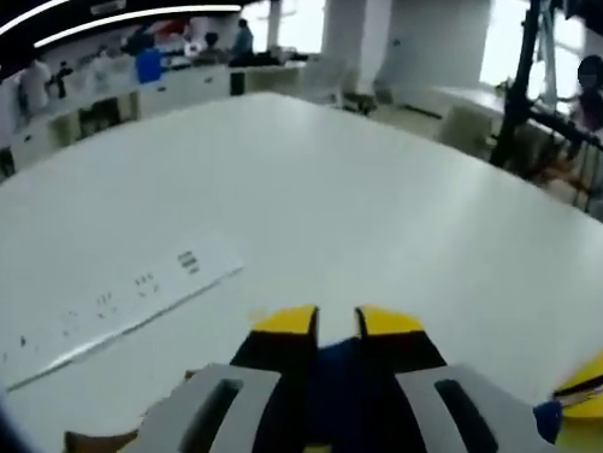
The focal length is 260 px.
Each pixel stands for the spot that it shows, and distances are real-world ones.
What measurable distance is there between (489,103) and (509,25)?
2.657 metres

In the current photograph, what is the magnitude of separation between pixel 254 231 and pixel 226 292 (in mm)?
70

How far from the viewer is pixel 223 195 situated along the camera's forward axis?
27.8cm

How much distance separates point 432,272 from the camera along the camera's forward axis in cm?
19.2

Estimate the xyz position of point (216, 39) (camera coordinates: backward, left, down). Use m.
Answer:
(-3.120, 1.490, -2.898)

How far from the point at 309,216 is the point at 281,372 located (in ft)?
0.622

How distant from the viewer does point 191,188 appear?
289mm

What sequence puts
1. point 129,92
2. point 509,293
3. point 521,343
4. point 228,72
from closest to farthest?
1. point 521,343
2. point 509,293
3. point 129,92
4. point 228,72

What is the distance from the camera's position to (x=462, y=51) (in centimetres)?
270.6

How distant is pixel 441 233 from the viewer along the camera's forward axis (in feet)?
0.762

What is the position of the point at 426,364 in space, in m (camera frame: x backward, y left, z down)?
(-0.067, -0.038, 0.046)

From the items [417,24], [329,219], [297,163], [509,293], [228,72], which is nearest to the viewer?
[509,293]

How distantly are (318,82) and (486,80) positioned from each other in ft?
9.639

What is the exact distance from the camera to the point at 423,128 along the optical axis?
10.063 ft

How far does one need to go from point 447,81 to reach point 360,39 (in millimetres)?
1583

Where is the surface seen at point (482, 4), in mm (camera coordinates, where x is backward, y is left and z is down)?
(-2028, -2703, -3409)

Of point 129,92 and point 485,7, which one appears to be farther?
point 485,7

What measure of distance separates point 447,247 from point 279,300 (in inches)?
6.34

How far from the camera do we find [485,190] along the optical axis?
30.4 centimetres

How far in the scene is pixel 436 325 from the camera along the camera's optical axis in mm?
153

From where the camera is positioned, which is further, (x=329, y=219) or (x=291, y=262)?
(x=329, y=219)

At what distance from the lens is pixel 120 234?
21.9 cm
